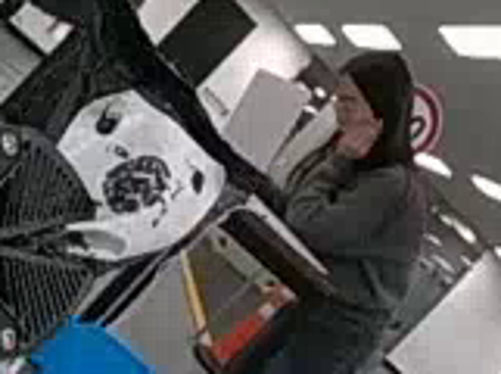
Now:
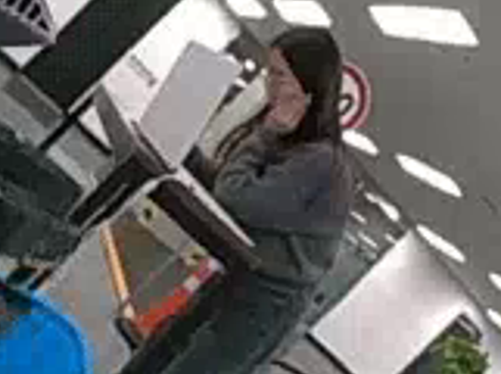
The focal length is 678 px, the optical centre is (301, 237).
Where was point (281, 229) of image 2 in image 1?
[354, 255]
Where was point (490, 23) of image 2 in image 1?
out of view
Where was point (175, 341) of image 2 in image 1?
[251, 369]
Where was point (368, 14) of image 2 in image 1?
[439, 35]
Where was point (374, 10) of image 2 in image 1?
[445, 31]
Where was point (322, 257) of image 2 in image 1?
[397, 282]
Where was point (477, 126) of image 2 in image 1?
out of view
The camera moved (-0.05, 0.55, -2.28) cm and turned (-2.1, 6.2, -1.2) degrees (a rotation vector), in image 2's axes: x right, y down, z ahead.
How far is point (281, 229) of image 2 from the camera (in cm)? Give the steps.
Match in image 1: (354, 255)
Lens distortion: small
Corrected for the turn = (354, 255) rotated by (2.1, -6.2, 1.2) degrees = (280, 230)
Shift in x = 280 − 281 = -1 px, too small to triangulate
Depth by eye ≈ 165.2 cm
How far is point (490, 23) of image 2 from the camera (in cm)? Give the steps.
Match in image 1: out of view, so can't triangulate
Depth by eye ≈ 376.3 cm
